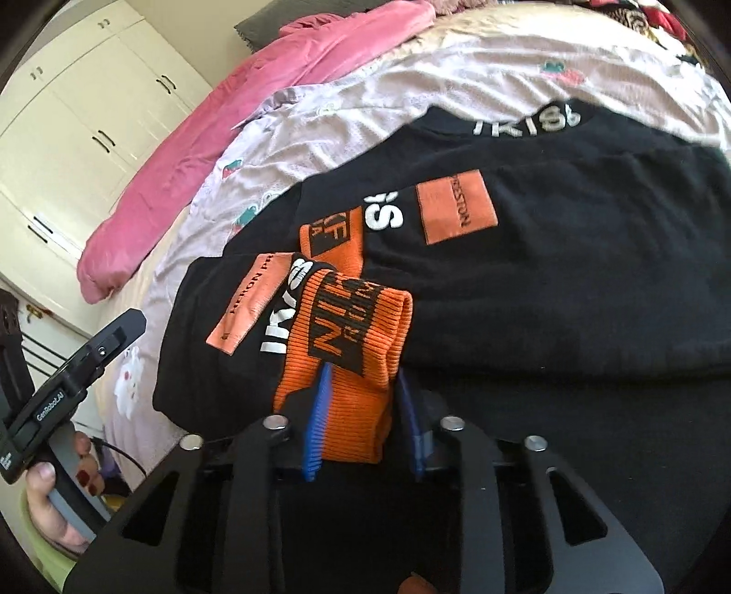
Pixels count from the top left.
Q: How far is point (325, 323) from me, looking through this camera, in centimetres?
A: 12.3 centimetres
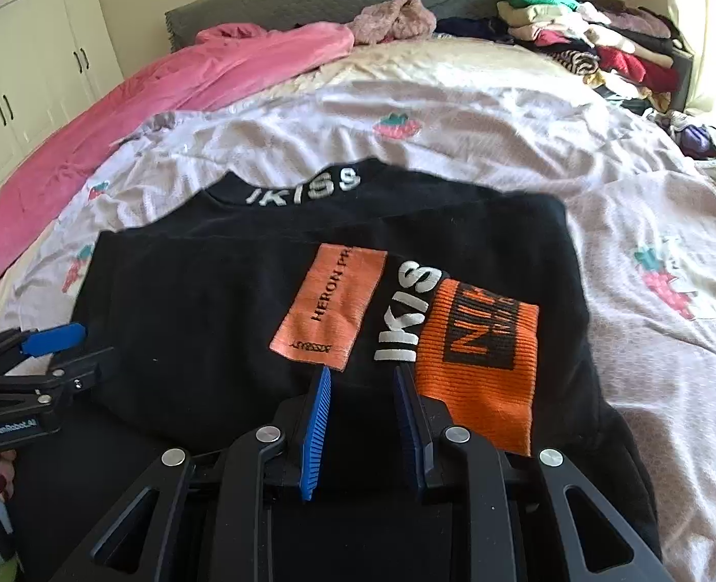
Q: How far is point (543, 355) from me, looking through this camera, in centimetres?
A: 12.5 centimetres
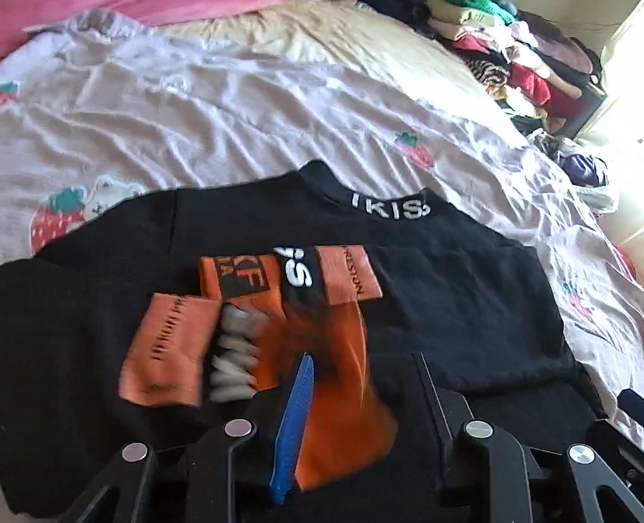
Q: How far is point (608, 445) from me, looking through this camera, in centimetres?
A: 11.7 centimetres
